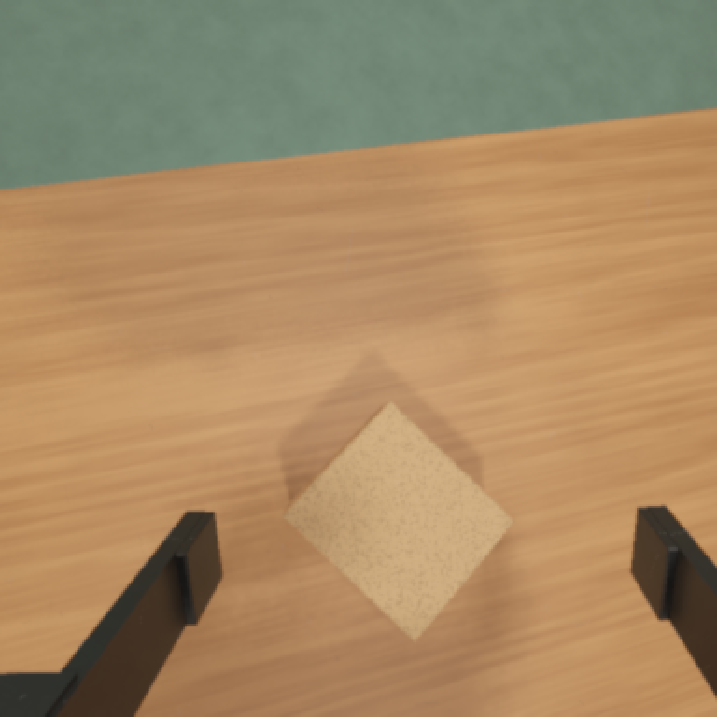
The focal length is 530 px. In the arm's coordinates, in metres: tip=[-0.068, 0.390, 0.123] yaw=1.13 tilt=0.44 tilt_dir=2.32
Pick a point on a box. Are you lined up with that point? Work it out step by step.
Box: at (398, 520)
Going straight down, the gripper lands at: (392, 505)
Error right in the image ≈ 0.003 m
Error up in the image ≈ -0.005 m
Image right, in the arm's axes = (cos(yaw), sin(yaw)) = (cos(1.13), sin(1.13)) = (0.427, 0.904)
Image up, in the arm's axes = (-sin(yaw), cos(yaw)) = (-0.904, 0.427)
Move = error right × image right + error up × image up = 0.003 × (0.427, 0.904) + (-0.005) × (-0.904, 0.427) = (0.006, 0.001) m
Goal = tip + move = (-0.068, 0.390) + (0.006, 0.001) = (-0.062, 0.391) m
Distance to move = √(0.006² + 0.001²) = 0.006 m
Lined up (within 0.02 m)? 0.006 < 0.02, so yes
